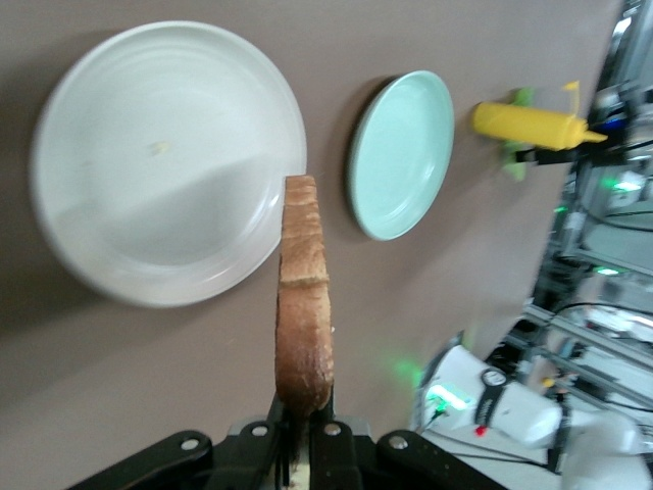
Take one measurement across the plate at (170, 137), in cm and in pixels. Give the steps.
True size ≈ 20.1 cm
Edge pixels: (115, 296), (216, 27)
Size in pixels = √((216 - 115)² + (296 - 27)²) = 287 px
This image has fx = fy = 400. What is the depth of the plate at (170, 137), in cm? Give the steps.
Distance = focal length · true size / size in pixels = 400 · 20.1 / 287 = 28.0 cm
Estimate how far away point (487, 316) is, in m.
1.156
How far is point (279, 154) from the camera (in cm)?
35.6
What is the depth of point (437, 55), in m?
0.511
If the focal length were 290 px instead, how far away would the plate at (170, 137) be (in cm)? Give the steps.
Distance = focal length · true size / size in pixels = 290 · 20.1 / 287 = 20.3 cm
